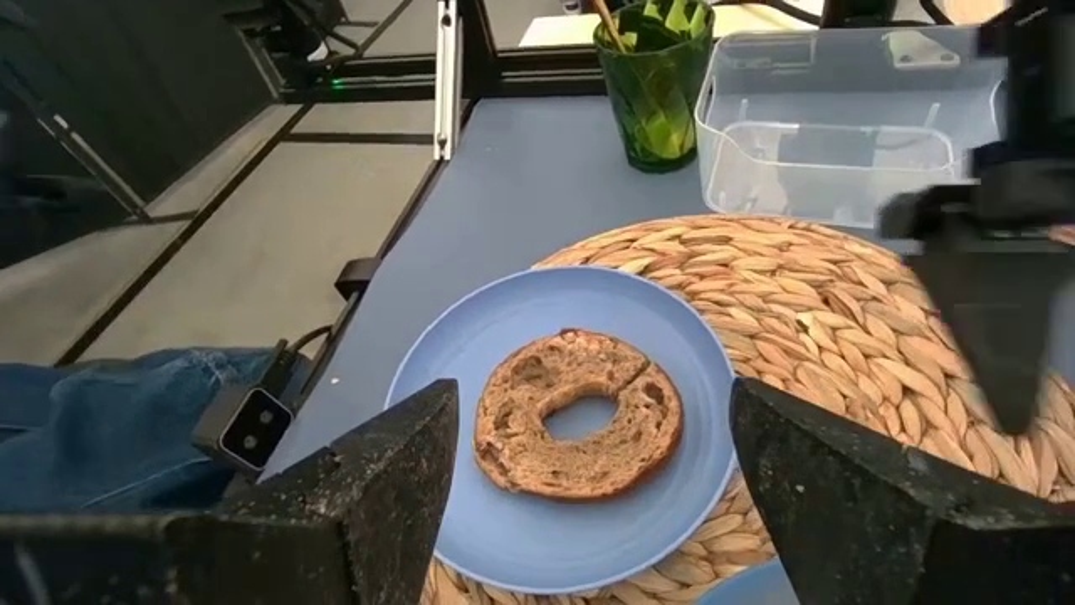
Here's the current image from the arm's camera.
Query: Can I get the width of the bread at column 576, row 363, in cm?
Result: 11.2
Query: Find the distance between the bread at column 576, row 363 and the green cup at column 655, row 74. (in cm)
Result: 22.9
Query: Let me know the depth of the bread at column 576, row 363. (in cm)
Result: 31.4
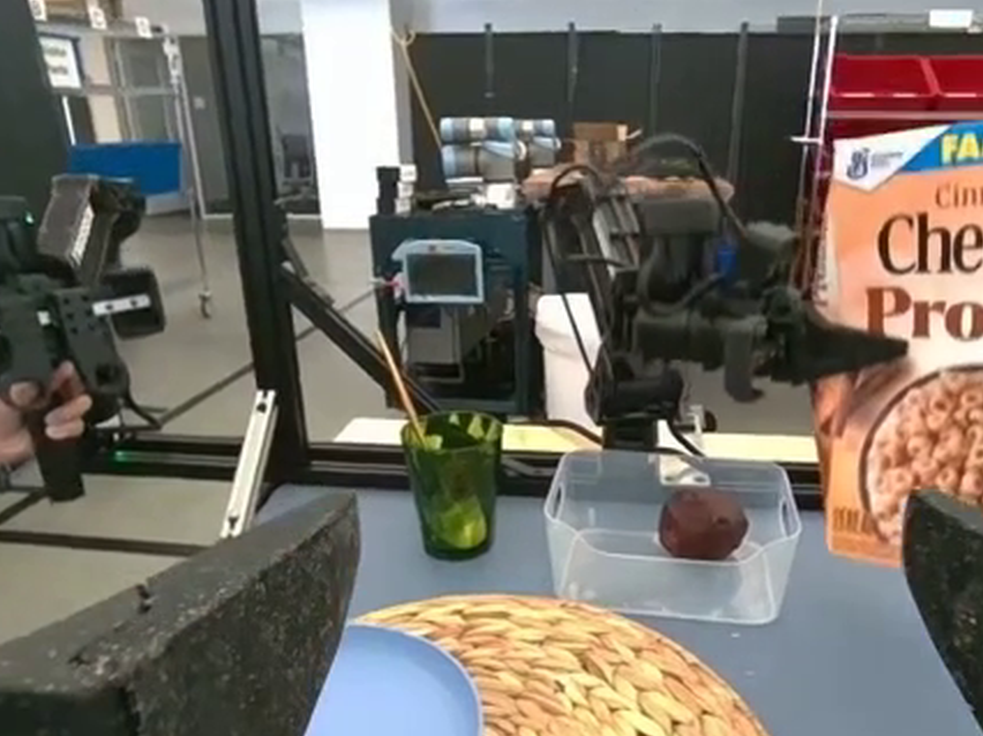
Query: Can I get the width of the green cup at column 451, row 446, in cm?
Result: 7.3
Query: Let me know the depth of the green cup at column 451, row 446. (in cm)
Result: 67.9
